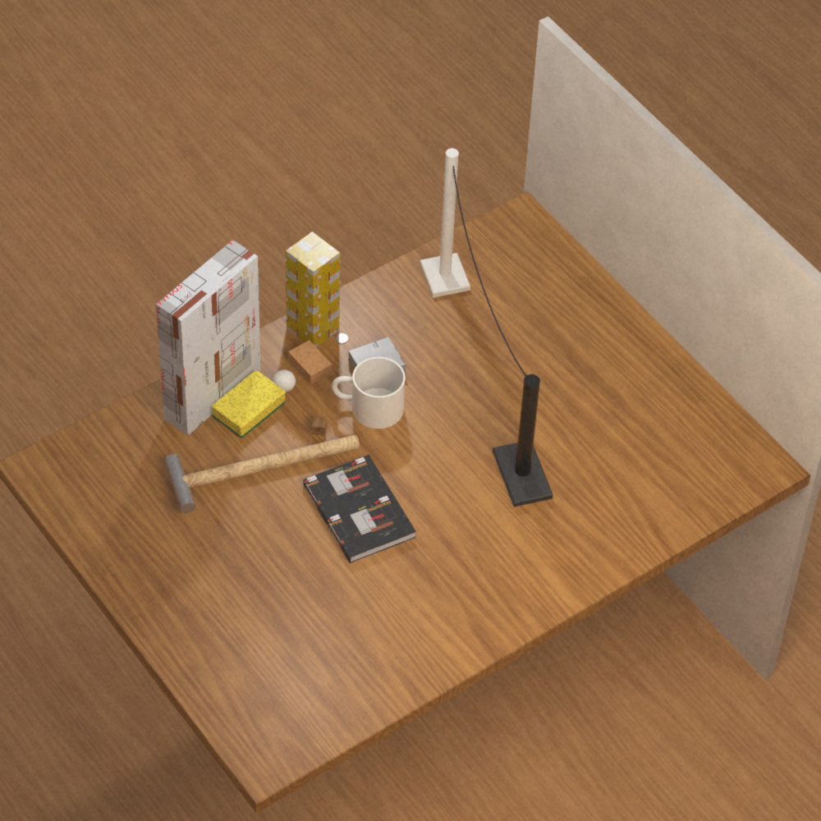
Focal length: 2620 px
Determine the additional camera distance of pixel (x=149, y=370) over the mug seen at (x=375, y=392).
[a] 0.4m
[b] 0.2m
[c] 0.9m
[c] 0.9m
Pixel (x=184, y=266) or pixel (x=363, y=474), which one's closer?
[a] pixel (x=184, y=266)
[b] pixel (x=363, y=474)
[b] pixel (x=363, y=474)
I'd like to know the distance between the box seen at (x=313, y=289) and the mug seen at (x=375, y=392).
0.2m
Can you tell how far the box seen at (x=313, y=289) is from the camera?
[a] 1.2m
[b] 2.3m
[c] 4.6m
[c] 4.6m
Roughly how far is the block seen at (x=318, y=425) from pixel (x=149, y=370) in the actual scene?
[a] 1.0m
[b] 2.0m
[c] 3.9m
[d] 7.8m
[a] 1.0m
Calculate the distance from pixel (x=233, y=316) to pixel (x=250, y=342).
0.1m
